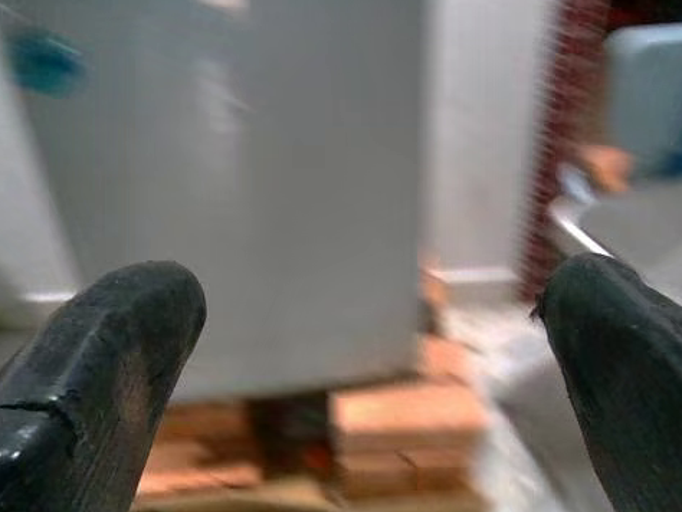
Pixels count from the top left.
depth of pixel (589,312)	8.9cm
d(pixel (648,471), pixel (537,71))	106.3cm
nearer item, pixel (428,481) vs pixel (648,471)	Pixel (648,471)
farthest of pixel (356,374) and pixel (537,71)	Pixel (537,71)
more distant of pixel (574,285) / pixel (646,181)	Pixel (646,181)
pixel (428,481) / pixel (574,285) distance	82.6cm
